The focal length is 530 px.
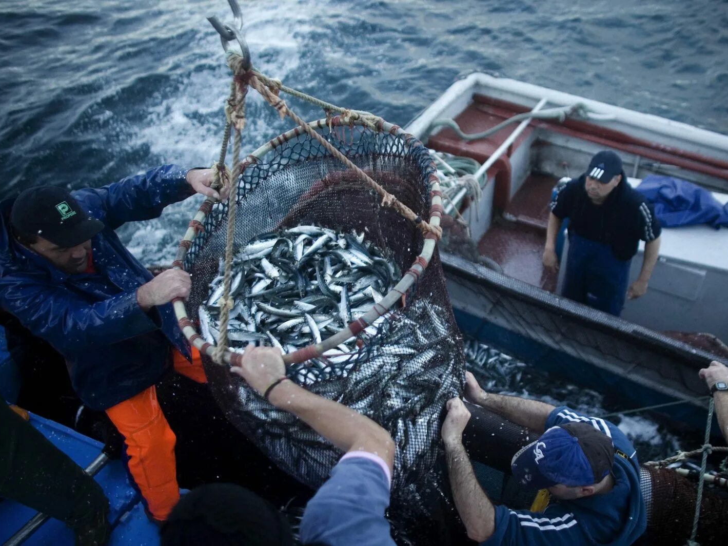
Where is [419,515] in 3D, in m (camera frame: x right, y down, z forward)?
(0.32, 1.38, 2.97)

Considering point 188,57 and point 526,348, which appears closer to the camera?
point 526,348

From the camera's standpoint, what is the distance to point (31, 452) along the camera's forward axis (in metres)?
2.89

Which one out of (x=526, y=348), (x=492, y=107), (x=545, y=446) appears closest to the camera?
(x=545, y=446)

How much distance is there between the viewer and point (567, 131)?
6.84m

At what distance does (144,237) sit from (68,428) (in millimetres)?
4863

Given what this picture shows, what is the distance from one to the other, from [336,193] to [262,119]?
22.6 feet

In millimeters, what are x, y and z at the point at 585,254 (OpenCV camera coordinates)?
(1969, -162, 4570)

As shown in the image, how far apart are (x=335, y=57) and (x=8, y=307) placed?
10396mm

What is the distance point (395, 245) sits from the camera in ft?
11.7

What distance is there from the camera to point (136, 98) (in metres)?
10.5

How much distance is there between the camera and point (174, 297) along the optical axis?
8.37 ft

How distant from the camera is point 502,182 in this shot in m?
6.60

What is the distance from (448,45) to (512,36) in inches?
65.9

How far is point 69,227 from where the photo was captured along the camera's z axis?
2.80 m

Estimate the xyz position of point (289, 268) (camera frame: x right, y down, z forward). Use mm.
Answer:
(-488, -29, 3500)

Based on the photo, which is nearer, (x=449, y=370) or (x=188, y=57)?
(x=449, y=370)

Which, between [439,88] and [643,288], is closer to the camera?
[643,288]

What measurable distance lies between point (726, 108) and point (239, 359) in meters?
11.9

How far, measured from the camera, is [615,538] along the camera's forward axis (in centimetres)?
244

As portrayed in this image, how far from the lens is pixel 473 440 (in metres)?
2.97

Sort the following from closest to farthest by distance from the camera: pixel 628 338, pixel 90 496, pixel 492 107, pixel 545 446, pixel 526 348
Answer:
pixel 545 446, pixel 90 496, pixel 628 338, pixel 526 348, pixel 492 107

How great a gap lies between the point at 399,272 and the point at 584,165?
4696 millimetres
